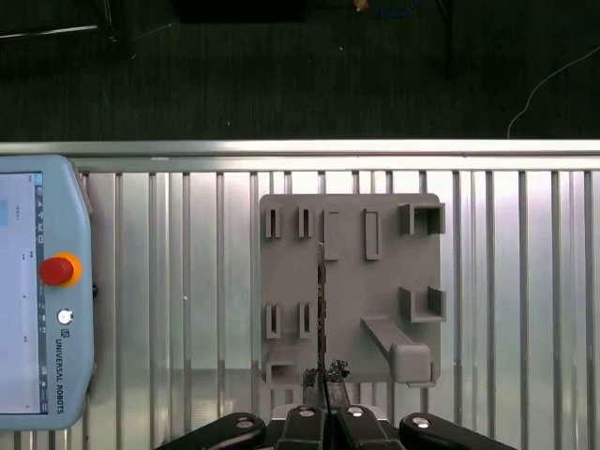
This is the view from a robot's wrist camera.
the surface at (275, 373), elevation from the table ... 2.8 centimeters
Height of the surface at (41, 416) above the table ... 3.8 centimeters
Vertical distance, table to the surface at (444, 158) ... 0.0 centimeters
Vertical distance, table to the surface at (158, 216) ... 0.0 centimeters
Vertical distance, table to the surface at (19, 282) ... 3.5 centimeters
